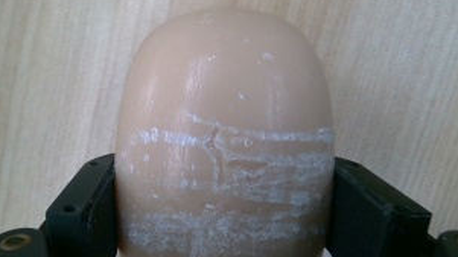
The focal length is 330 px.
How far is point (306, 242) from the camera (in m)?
0.08
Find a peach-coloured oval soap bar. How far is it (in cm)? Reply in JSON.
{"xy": [224, 139], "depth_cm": 6.9}
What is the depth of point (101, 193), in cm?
7.5
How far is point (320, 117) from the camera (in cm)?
7.3
